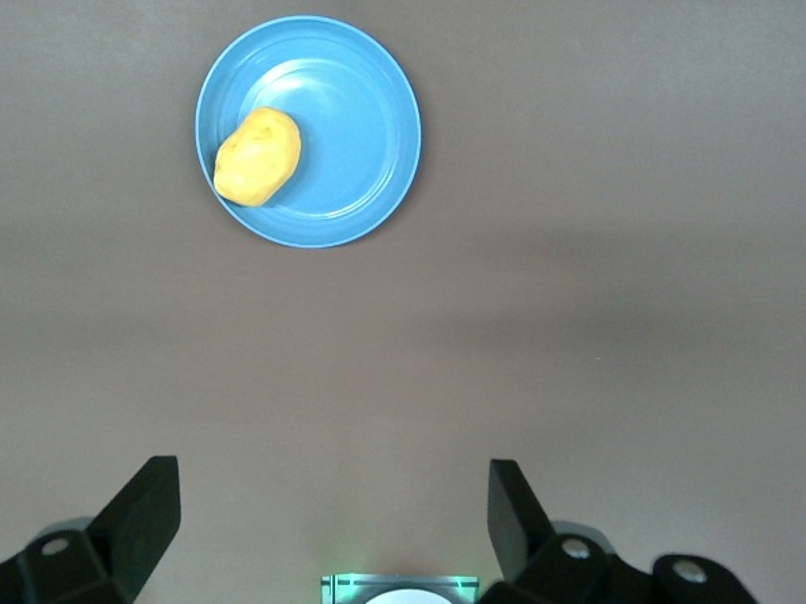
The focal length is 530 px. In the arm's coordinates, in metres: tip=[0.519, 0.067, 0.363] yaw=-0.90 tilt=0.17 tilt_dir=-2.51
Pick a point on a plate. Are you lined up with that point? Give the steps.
Plate: pixel (311, 67)
Where the gripper would land: (361, 237)
Gap right in the image ≈ -0.043 m
Gap up in the image ≈ 0.155 m
Image right, in the arm's axes = (cos(yaw), sin(yaw)) = (cos(-0.90), sin(-0.90)) = (0.622, -0.783)
Image up, in the arm's axes = (-sin(yaw), cos(yaw)) = (0.783, 0.622)
Move = gap right × image right + gap up × image up = -0.043 × (0.622, -0.783) + 0.155 × (0.783, 0.622) = (0.095, 0.130) m
New position = tip + move = (0.519, 0.067) + (0.095, 0.130) = (0.614, 0.197) m
Distance to move = √(0.095² + 0.130²) = 0.161 m
Lined up (within 0.02 m)? 0.161 ≥ 0.02, so no
